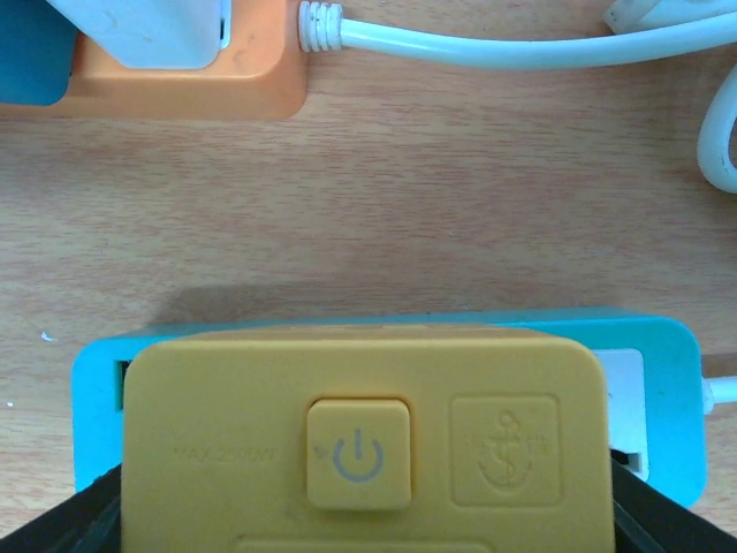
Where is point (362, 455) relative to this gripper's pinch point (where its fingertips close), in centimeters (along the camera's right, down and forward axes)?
(-0.1, -1.3, -4.4)

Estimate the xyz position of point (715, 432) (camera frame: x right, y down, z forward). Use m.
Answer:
(0.108, 0.049, 0.138)

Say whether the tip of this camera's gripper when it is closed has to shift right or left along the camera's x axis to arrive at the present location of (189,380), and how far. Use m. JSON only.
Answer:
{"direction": "left", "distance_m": 0.022}

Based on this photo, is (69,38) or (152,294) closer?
(69,38)

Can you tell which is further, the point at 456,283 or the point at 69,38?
the point at 456,283

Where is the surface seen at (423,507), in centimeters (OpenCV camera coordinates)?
(0.7, 2.7, 5.3)

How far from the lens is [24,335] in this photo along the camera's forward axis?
14.7 centimetres

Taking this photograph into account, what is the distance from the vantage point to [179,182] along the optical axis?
0.477ft

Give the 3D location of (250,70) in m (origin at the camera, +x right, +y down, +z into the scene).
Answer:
(-0.029, -0.051, 0.114)

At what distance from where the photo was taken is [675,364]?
11.0 cm

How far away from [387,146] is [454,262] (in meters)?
0.042

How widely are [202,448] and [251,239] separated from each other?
0.316 feet

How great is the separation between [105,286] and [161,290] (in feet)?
0.062

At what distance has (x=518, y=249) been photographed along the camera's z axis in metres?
0.141

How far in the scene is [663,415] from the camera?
0.110m

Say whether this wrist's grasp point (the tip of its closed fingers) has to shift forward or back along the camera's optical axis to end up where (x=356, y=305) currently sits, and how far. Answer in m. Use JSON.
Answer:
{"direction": "forward", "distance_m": 0.048}

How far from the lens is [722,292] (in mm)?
139

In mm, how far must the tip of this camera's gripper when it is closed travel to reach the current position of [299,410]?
45

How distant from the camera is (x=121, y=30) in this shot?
0.095 m

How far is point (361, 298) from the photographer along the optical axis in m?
0.143

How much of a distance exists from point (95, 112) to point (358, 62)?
0.085m

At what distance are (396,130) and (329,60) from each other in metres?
0.031

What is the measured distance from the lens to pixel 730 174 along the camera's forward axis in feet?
0.426

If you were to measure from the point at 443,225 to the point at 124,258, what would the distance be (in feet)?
0.338

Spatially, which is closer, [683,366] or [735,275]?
[683,366]
